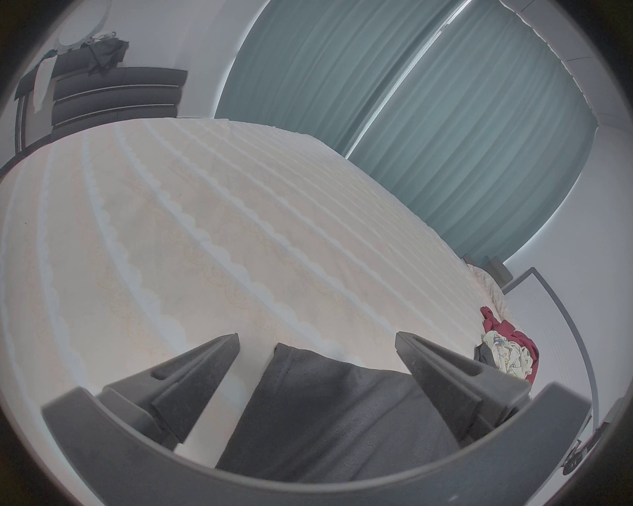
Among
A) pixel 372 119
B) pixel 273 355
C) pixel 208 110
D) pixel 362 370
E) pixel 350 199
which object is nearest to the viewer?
pixel 273 355

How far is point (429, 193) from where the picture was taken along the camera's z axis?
3.888 feet

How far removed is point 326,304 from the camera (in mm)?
186

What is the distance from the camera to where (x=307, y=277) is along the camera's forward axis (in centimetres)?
19.8

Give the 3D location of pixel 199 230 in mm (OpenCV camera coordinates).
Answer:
(-124, -24, 161)

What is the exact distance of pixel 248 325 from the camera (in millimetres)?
129

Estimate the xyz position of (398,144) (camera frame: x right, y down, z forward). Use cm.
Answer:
(62.4, -82.7, 109.0)

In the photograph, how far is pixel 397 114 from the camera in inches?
38.43

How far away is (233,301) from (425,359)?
0.14 meters

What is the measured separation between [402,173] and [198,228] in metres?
1.44

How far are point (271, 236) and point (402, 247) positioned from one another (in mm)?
377

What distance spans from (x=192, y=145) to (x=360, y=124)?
1.29 meters

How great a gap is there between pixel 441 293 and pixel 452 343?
0.16 metres

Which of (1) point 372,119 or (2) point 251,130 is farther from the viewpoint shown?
(1) point 372,119

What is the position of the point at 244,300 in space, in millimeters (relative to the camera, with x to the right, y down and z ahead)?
(-63, 42, 142)

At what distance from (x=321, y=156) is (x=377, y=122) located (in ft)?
2.65

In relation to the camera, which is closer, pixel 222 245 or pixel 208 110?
pixel 222 245

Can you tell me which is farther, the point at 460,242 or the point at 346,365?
the point at 460,242

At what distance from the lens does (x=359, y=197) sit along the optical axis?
1.782 ft

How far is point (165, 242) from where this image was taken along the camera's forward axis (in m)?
0.13

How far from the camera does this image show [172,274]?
119 mm

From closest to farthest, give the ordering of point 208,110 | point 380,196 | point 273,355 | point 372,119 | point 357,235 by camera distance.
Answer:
point 273,355 → point 357,235 → point 380,196 → point 372,119 → point 208,110

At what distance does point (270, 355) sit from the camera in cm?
12.2
